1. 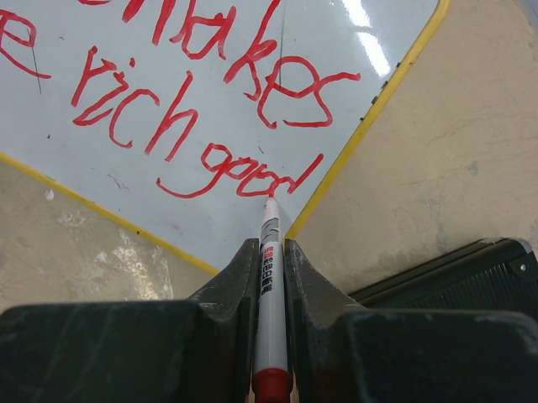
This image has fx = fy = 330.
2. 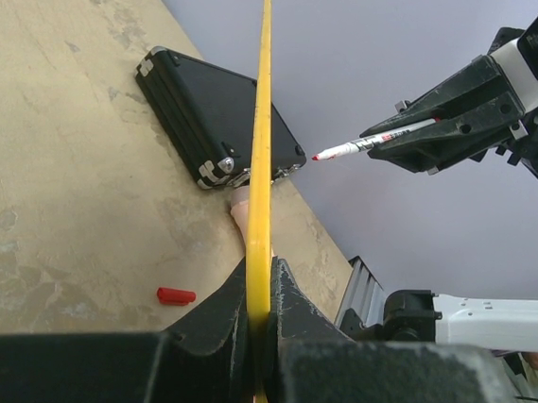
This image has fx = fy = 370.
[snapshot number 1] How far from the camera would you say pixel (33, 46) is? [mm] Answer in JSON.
{"estimate_mm": 187}
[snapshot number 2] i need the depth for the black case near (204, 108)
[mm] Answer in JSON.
{"estimate_mm": 510}
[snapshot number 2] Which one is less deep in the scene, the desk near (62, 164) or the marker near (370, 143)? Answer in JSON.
{"estimate": "marker"}
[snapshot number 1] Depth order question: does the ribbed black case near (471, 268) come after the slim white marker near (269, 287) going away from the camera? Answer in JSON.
{"estimate": true}
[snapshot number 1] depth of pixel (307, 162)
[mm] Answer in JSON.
{"estimate_mm": 190}
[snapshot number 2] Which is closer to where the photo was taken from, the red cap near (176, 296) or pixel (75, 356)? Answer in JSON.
{"estimate": "pixel (75, 356)"}
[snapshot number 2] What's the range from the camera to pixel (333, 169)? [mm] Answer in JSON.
{"estimate_mm": 774}
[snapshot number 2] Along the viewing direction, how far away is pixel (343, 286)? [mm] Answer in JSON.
{"estimate_mm": 686}
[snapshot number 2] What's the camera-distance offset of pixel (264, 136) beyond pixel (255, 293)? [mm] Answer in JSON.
{"estimate_mm": 30}
